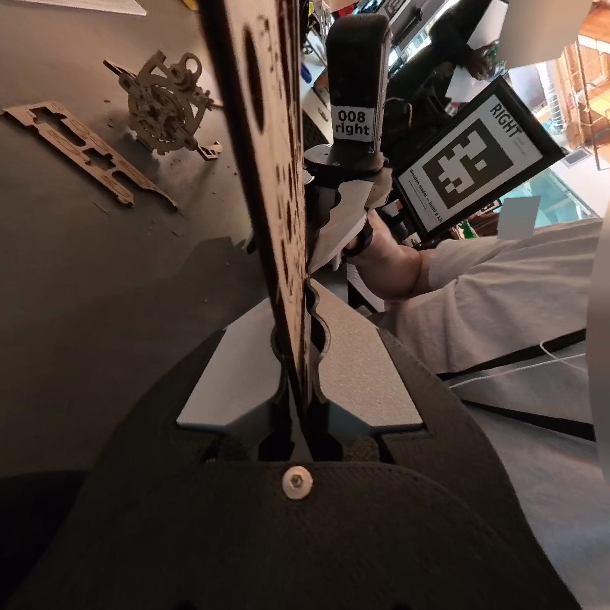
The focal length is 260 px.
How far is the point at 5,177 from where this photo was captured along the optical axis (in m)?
0.122

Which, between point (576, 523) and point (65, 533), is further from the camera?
point (576, 523)

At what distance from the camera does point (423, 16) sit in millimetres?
1355

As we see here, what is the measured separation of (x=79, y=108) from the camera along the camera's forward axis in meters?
0.164

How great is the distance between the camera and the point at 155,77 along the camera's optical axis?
167mm

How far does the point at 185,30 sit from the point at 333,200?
294mm

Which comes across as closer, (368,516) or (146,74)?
(368,516)

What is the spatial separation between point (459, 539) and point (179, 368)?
78 millimetres

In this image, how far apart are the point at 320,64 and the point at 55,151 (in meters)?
1.223

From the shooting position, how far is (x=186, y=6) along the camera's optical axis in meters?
0.328

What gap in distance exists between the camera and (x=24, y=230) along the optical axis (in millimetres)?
119

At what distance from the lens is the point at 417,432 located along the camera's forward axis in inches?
2.47

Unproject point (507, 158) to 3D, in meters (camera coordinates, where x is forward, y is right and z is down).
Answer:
(0.584, 0.462, -0.334)

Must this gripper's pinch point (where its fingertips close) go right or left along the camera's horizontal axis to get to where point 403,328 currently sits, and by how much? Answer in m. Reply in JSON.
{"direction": "right", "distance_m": 0.142}

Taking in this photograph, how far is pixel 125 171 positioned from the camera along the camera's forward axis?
16.4 centimetres

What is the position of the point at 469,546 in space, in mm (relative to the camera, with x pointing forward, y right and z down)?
(42, 27, 40)

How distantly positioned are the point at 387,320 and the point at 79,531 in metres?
0.393

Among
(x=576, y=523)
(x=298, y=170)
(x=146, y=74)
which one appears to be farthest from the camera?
(x=576, y=523)

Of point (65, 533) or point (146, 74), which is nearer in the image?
point (65, 533)

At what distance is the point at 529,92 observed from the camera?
487.0 cm

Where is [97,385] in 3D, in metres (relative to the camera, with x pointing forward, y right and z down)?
(0.114, -0.092, 0.036)

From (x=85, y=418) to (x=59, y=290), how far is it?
6.0 centimetres

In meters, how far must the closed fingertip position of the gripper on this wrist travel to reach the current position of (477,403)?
0.240

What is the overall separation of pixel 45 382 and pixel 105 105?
19.1cm

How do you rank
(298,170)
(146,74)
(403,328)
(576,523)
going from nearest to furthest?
(298,170) → (146,74) → (576,523) → (403,328)

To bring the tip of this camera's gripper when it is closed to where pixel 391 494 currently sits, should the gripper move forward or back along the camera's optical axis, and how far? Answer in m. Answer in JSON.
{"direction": "back", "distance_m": 0.104}

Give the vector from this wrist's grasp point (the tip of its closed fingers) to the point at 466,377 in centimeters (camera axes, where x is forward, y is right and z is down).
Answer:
(13.1, 18.0, 9.5)
